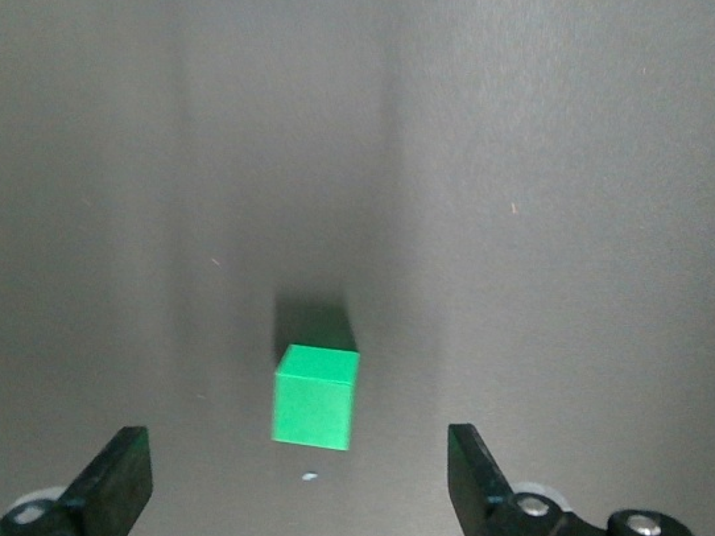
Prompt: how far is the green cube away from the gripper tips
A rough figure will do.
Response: 64 mm

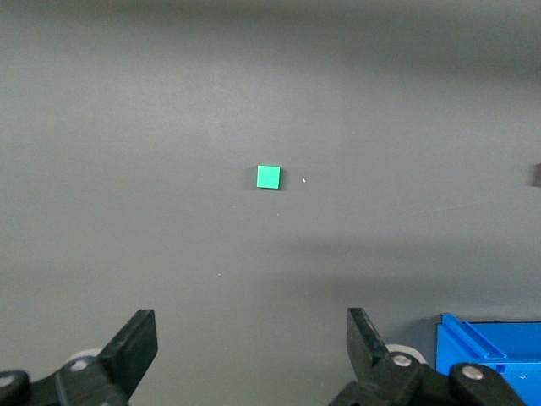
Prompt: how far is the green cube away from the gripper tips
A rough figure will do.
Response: 402 mm

